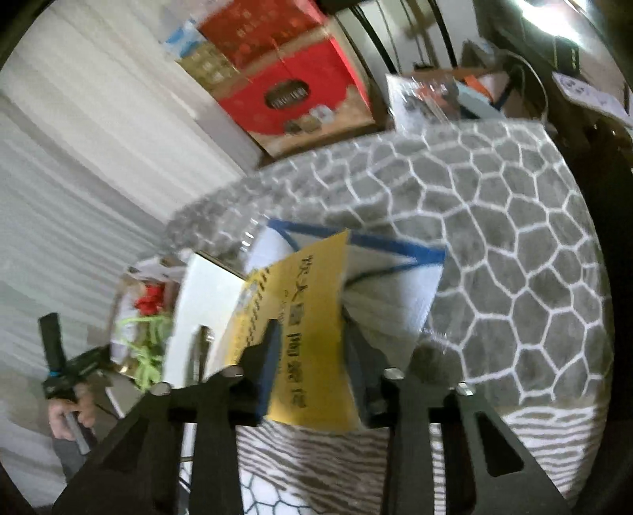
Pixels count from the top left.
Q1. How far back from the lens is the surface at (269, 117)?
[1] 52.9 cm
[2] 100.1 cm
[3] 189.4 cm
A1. 1

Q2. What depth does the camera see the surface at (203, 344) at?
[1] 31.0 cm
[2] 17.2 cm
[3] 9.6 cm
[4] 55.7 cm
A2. 2

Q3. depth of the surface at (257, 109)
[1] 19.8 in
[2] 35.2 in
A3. 1

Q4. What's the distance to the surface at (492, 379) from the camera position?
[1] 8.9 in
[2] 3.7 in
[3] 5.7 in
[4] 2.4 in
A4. 2

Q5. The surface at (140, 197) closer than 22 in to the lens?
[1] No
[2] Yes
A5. 2

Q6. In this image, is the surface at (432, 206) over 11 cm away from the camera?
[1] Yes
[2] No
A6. 1

